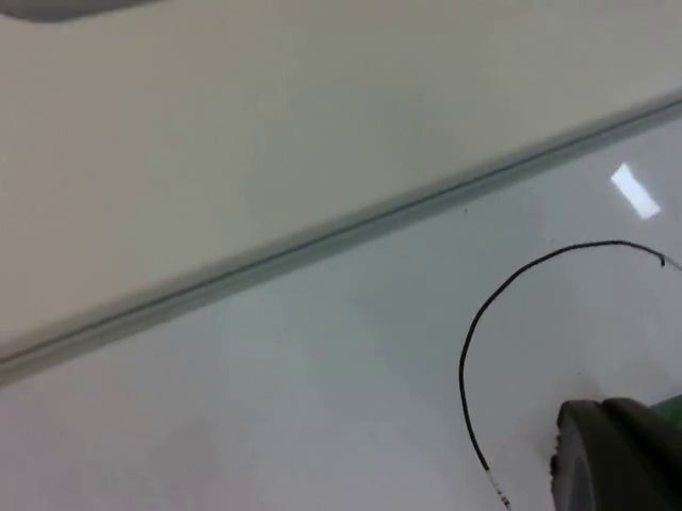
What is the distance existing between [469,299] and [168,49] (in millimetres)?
222

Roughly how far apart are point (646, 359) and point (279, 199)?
0.698 feet

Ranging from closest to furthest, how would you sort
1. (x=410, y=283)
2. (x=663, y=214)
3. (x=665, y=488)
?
1. (x=665, y=488)
2. (x=410, y=283)
3. (x=663, y=214)

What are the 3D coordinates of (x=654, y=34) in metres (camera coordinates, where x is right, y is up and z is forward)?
(0.219, 0.165, 0.466)

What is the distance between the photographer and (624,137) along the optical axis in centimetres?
41.4

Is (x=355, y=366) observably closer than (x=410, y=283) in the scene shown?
Yes

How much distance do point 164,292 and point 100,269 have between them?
32 mm

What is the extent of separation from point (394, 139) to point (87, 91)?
17.1 centimetres

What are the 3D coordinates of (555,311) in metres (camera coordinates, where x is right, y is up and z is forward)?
(0.113, -0.024, 0.352)

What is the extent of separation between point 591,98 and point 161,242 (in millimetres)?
287

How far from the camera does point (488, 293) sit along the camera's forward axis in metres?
0.349

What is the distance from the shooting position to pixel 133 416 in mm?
290

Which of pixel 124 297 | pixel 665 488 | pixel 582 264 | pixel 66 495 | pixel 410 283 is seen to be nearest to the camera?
pixel 665 488

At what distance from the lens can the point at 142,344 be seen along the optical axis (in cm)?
30.4

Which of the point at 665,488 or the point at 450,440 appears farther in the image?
the point at 450,440

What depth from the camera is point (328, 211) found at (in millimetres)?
352

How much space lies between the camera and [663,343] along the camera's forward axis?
1.167 ft

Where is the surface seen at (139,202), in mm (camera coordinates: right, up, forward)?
(-105, 33, 335)

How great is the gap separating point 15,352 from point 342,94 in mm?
224

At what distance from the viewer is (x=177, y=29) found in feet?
1.265

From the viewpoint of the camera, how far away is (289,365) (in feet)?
1.024

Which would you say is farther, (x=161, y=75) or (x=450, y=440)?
(x=161, y=75)

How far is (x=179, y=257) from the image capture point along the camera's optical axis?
1.070ft
